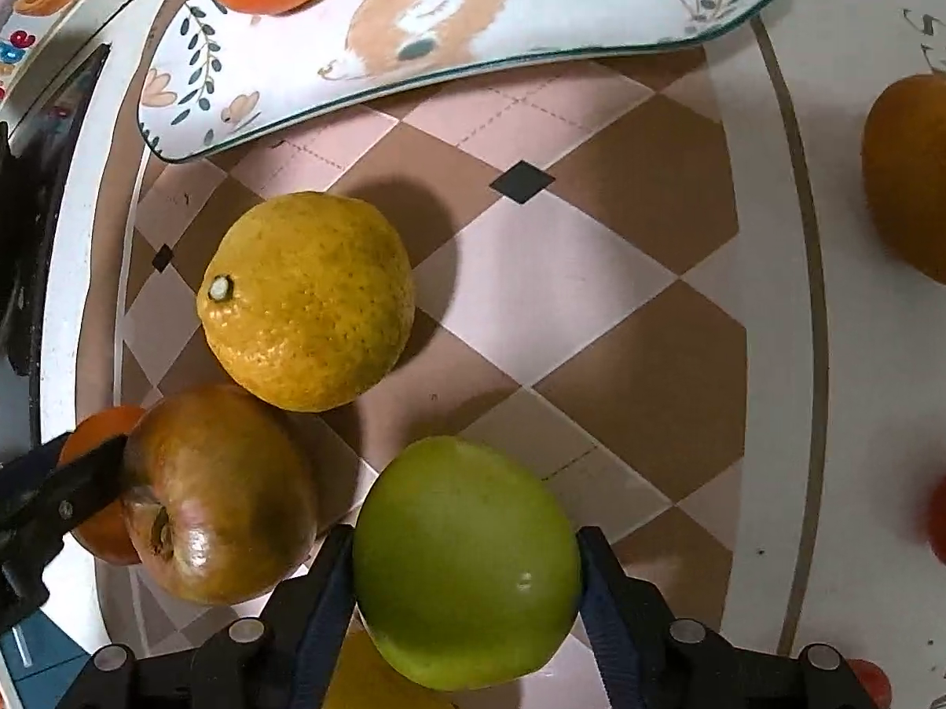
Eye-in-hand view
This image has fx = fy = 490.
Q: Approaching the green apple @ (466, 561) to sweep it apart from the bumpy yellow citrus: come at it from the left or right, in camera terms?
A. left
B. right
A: A.
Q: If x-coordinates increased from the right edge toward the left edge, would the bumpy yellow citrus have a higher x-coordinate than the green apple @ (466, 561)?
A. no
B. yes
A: B.
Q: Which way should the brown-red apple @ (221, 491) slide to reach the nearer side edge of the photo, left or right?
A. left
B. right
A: A.
